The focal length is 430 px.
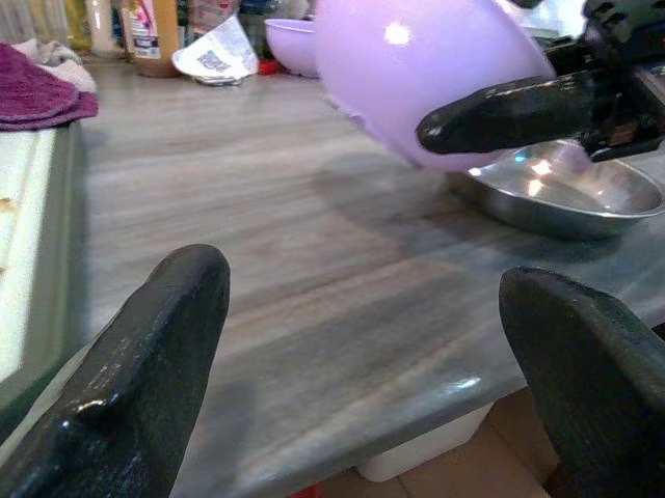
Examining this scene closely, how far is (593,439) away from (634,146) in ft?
0.448

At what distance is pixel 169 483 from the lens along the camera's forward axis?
7.1cm

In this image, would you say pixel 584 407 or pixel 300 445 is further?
pixel 300 445

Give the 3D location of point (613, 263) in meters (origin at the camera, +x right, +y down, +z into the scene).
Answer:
(0.174, 0.008, 0.261)

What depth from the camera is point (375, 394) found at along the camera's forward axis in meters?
0.158

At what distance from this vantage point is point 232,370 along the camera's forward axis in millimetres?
158

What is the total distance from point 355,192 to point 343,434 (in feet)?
0.620

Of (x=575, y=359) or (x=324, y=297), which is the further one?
(x=324, y=297)

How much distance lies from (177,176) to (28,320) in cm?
16.9

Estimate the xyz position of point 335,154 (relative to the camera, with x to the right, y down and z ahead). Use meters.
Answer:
(0.000, -0.083, 0.362)

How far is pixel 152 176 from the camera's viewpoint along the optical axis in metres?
0.285

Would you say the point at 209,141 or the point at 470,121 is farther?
the point at 209,141

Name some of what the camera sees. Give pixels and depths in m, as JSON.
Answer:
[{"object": "steel bowl", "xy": [566, 191], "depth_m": 0.329}, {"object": "lilac bowl", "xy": [417, 72], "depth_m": 0.176}]

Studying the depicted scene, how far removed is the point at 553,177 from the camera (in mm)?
339

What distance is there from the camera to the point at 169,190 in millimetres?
271

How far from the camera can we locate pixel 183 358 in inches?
2.85

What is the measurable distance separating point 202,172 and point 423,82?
180 millimetres

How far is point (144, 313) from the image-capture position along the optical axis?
0.225 feet
